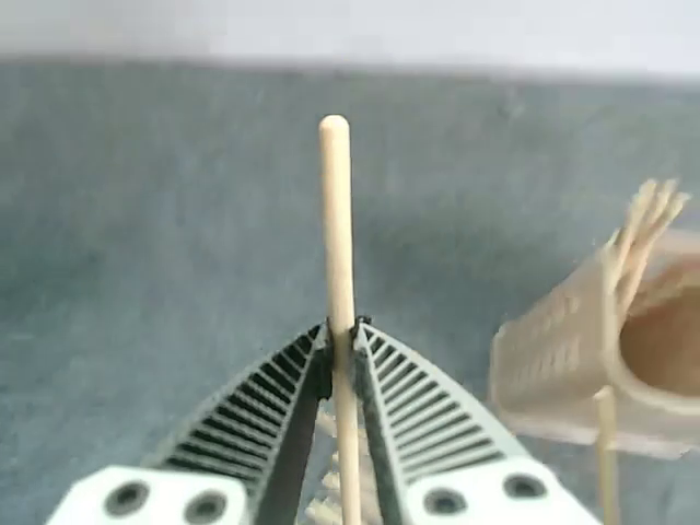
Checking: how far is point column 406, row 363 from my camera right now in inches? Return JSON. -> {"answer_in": 4.2}
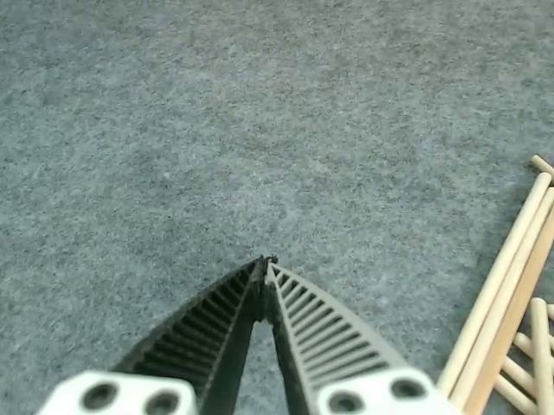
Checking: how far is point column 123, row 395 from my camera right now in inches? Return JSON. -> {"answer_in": 2.8}
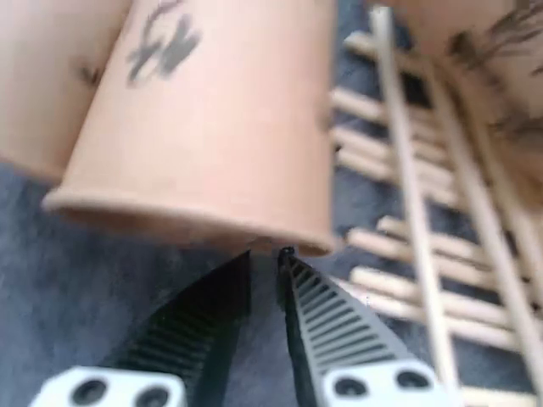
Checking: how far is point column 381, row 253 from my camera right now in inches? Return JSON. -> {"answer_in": 4.9}
